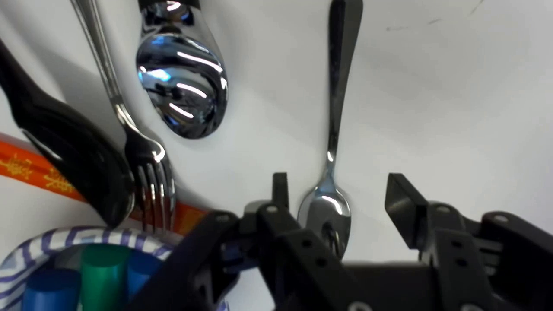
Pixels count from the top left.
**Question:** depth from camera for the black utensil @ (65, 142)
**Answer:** I'd estimate 173 mm.

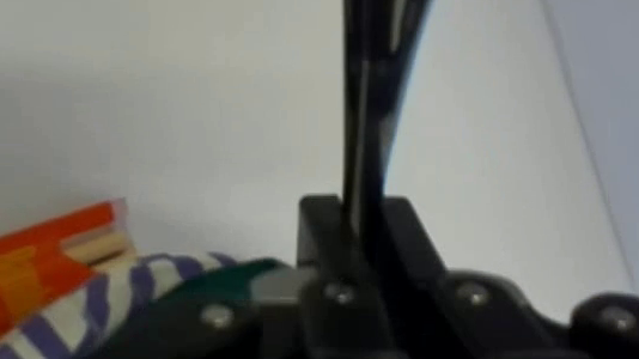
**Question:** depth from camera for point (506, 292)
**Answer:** I'd estimate 135 mm.

